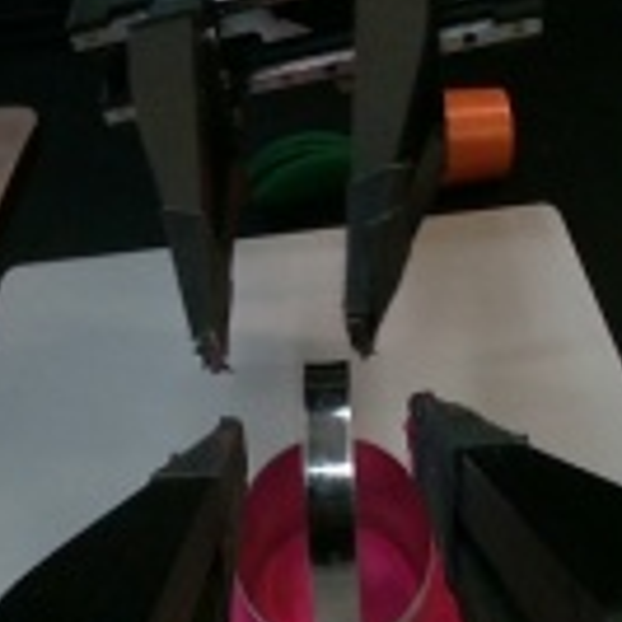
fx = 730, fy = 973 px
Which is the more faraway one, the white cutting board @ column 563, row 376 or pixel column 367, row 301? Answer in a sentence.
The white cutting board @ column 563, row 376 sits farther back.

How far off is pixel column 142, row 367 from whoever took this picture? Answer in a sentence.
That's 0.303 metres.

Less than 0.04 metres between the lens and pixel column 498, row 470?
No

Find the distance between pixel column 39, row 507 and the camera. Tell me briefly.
Roughly 0.262 metres from the viewpoint.

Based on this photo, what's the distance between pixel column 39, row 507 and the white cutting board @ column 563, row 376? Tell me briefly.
0.199 metres or so.

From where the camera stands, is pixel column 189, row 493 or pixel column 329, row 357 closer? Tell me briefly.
Pixel column 189, row 493, I think.

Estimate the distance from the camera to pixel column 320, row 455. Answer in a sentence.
Pixel column 320, row 455 sits about 0.161 metres away.

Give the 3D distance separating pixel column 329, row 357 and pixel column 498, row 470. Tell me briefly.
0.191 metres

